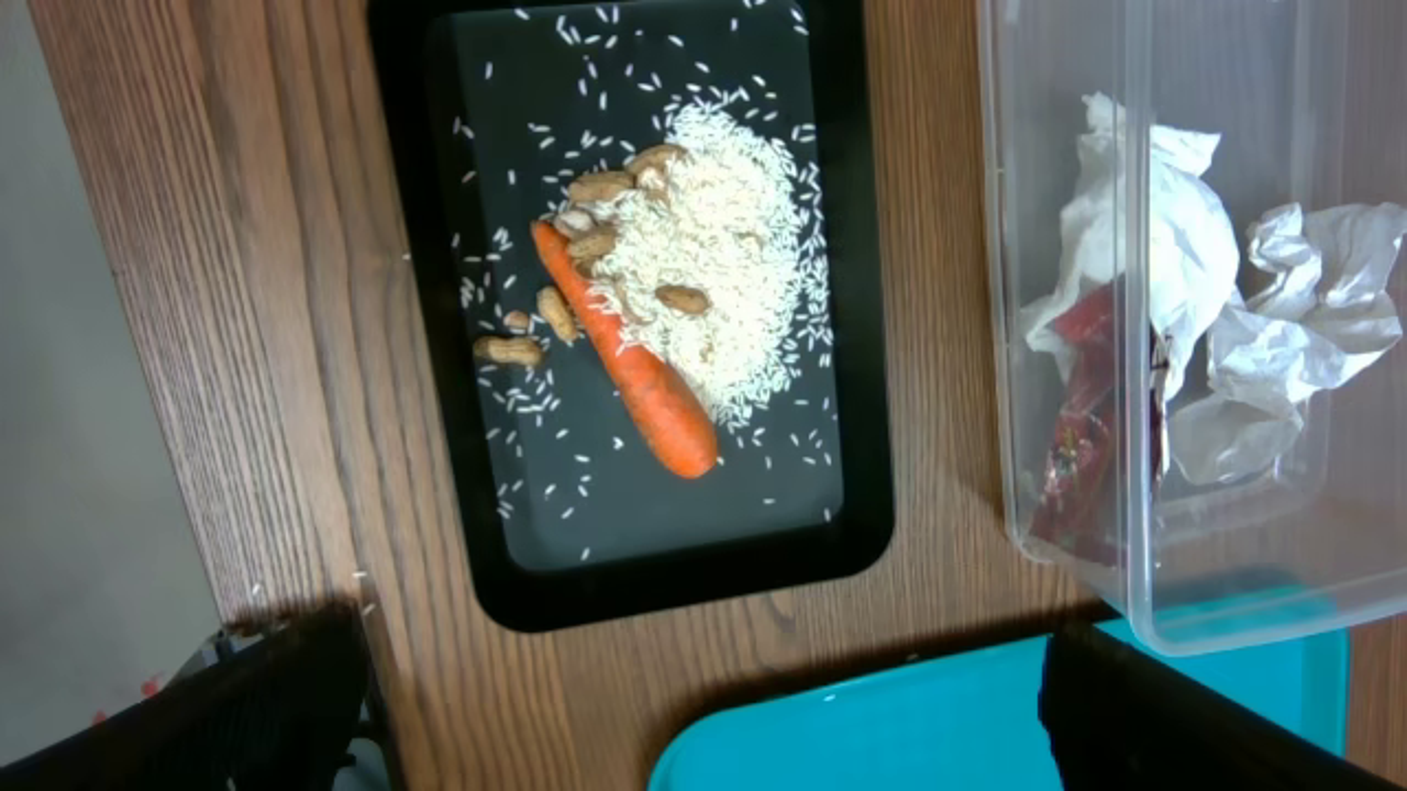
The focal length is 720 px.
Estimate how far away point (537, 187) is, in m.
0.30
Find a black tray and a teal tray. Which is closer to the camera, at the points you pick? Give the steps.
Black tray: at (779, 524), depth ≈ 35.5 cm
Teal tray: at (920, 726), depth ≈ 39.1 cm
Compare the depths: 35.5 < 39.1
Closer to the camera: black tray
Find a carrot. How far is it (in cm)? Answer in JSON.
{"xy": [671, 420], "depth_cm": 31.2}
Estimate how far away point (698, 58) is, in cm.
30.6
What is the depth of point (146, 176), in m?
0.28
